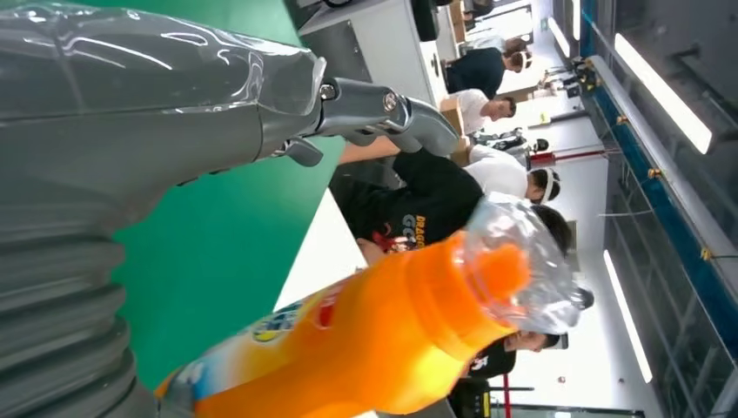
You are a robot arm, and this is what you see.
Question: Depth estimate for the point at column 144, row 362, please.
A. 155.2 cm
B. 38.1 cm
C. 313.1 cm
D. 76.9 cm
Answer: B.

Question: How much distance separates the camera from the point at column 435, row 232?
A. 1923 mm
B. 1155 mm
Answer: B.

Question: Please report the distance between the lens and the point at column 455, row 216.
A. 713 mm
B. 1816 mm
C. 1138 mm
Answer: C.

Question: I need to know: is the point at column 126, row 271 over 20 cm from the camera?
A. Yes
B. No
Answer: A.

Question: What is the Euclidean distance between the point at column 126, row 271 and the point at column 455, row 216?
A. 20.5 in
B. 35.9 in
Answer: B.

